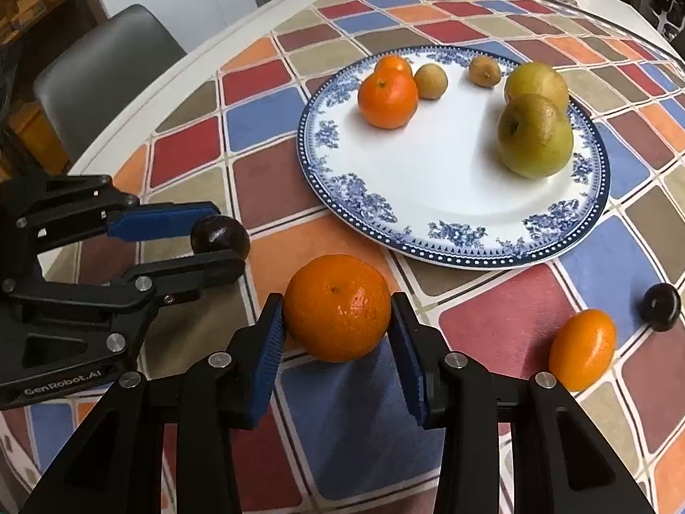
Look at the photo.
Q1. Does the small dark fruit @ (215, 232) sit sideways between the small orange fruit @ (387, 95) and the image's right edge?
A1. no

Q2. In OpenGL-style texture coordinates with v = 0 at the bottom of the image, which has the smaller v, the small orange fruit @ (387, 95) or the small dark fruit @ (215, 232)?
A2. the small dark fruit

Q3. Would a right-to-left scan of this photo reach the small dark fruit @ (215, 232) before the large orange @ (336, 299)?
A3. no

